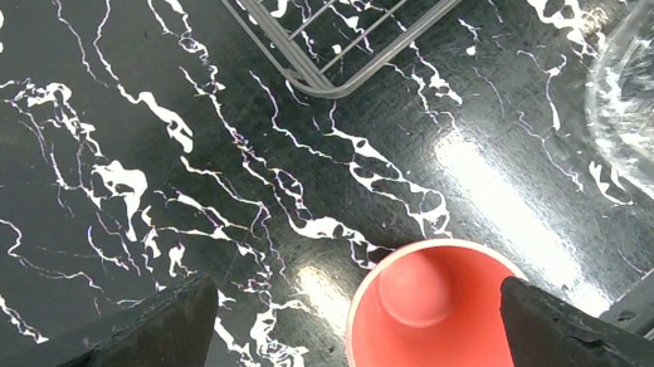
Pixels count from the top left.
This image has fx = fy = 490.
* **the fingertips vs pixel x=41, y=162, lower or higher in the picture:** lower
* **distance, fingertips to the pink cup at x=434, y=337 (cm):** 18
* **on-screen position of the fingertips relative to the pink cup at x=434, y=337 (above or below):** above
